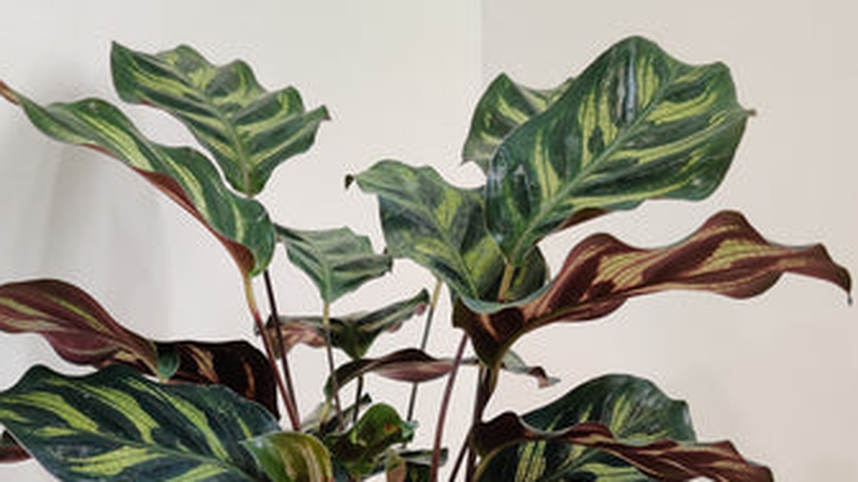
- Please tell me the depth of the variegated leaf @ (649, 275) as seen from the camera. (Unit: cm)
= 53.2
